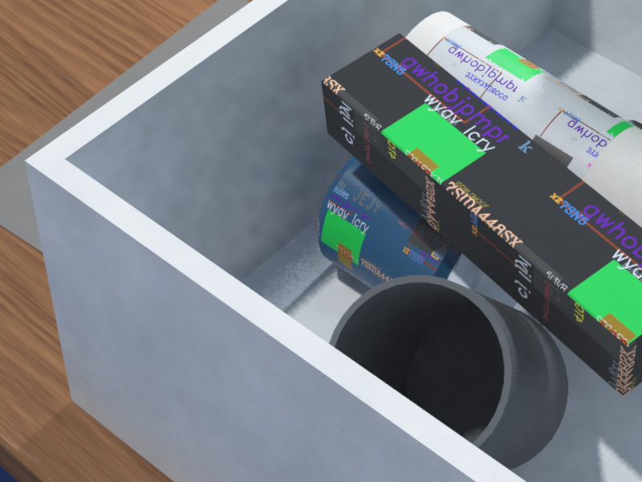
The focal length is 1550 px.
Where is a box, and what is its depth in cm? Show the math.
Position in the image: (497, 201)
Endpoints: (462, 253), (550, 154)
Size in pixels = √((550 - 462)² + (253 - 154)²) = 132 px
True size ≈ 5.9 cm
Distance from the camera = focal length × true size / size in pixels = 1550 × 5.9 / 132 = 69.3 cm
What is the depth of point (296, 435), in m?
0.625
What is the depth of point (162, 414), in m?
0.709
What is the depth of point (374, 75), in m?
0.725
